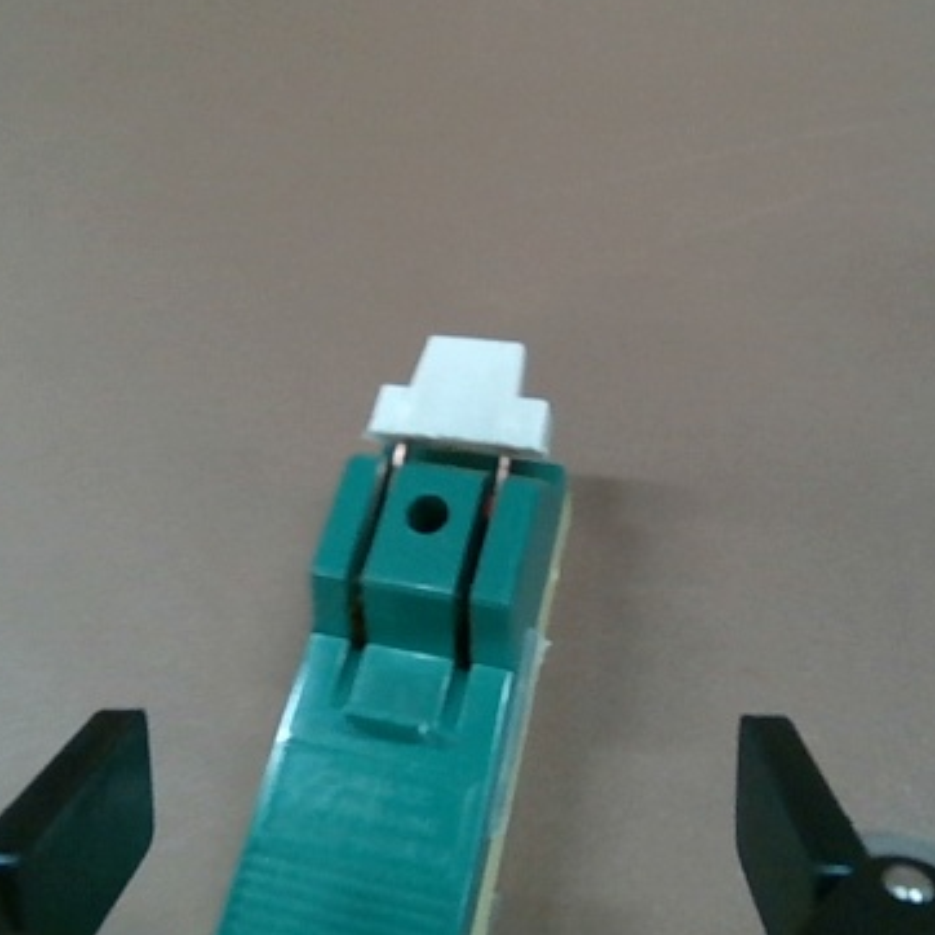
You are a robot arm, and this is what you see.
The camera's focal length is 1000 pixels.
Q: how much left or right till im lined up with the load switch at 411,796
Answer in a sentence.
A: To be in line with the load switch at 411,796, the fingertips should slide 0.7 centimeters left.
